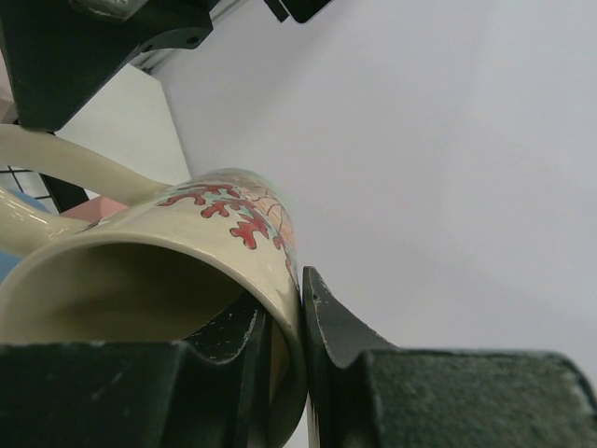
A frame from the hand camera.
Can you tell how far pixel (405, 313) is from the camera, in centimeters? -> 59.4 cm
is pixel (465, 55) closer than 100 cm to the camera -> Yes
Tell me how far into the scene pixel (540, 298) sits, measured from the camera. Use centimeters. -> 52.0 cm
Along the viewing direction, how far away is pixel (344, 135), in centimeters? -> 65.8 cm
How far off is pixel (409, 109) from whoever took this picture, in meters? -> 0.614 m
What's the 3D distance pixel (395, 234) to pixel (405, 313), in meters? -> 0.129 m
